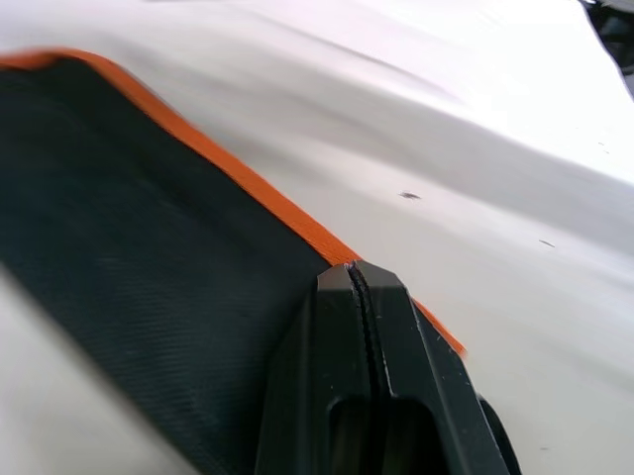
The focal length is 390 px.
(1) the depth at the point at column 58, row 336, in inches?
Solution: Roughly 3.1 in.
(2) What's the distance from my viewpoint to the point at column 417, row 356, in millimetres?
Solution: Roughly 61 mm.
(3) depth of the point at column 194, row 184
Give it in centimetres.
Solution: Roughly 11.2 cm.
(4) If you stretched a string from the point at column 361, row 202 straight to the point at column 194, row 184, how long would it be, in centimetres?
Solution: Roughly 5.7 cm.
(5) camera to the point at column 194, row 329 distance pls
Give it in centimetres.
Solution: Roughly 8.2 cm.
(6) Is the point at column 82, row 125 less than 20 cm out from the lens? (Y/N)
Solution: Y.
